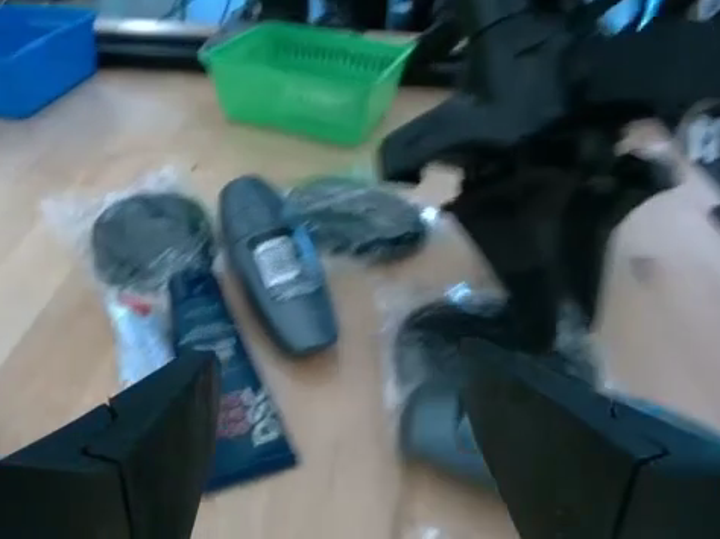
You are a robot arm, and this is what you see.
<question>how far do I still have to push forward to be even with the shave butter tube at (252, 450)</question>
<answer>about 6.7 centimeters</answer>
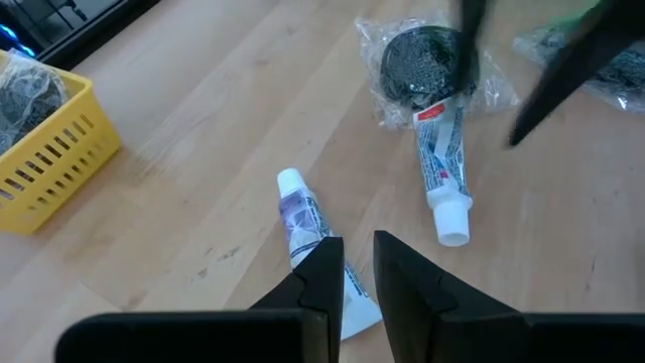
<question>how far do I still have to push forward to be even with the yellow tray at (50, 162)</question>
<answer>about 11.1 centimeters</answer>
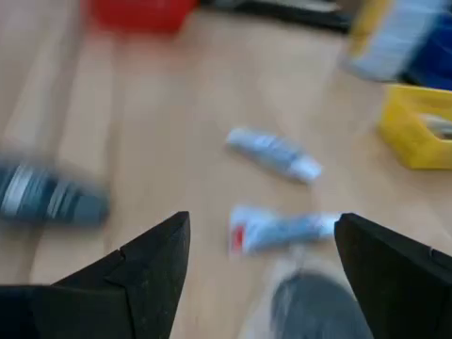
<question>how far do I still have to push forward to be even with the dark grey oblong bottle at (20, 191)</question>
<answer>about 7.7 centimeters</answer>
